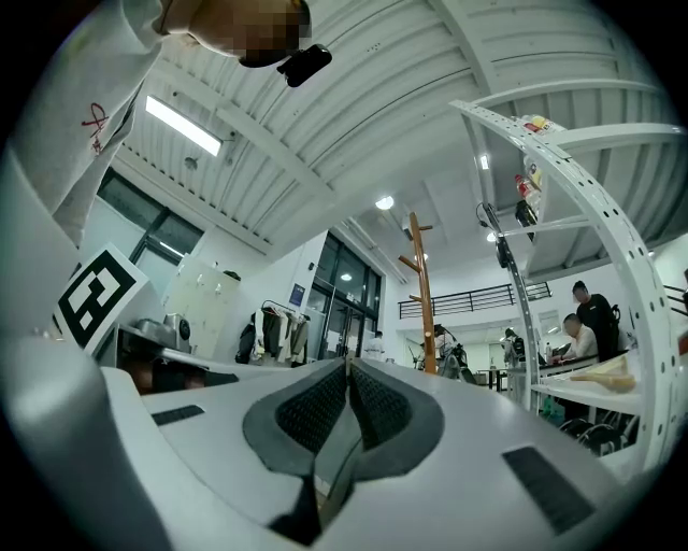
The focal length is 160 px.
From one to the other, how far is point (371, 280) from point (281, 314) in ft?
13.38

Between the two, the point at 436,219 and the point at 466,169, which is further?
the point at 436,219

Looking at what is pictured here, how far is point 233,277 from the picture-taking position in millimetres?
2189

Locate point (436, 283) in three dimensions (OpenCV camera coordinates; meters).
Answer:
(3.538, 0.253, 5.868)

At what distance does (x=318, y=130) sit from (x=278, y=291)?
2.79 meters

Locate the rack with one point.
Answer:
[421,292]

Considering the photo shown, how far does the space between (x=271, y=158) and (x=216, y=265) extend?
66.86 inches

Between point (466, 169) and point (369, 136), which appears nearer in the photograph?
point (369, 136)

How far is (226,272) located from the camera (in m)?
2.15

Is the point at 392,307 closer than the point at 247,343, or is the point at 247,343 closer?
the point at 247,343

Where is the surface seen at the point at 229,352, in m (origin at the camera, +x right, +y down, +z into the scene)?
(-1.965, 1.267, 2.240)

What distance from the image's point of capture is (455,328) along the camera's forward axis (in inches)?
188.26

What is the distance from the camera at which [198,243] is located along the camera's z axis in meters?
2.19

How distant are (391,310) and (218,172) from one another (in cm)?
642.5

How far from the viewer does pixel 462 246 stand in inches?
207.61

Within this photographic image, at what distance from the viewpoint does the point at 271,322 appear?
2.69 metres

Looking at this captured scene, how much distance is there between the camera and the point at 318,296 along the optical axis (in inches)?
169.96

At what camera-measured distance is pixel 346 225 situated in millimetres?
4951
